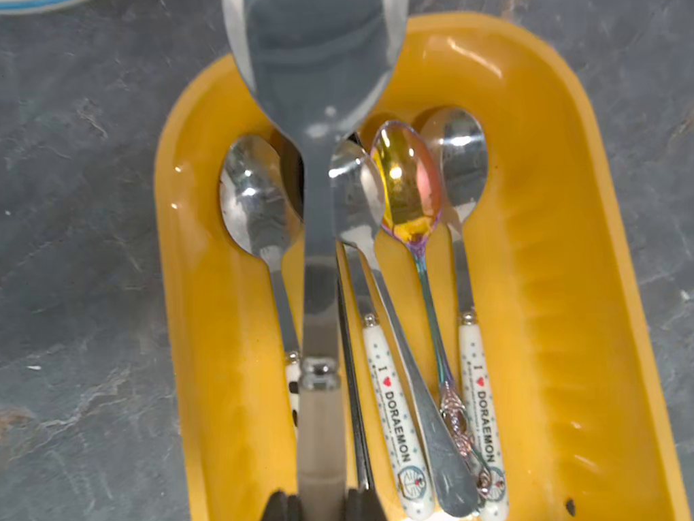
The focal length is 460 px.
The 3D distance between point 454,265 and point 322,409 comes to 15 cm.
The photo places point 322,409 at a depth of 9 cm.
The distance of point 376,353 from point 437,349 is about 3 cm.
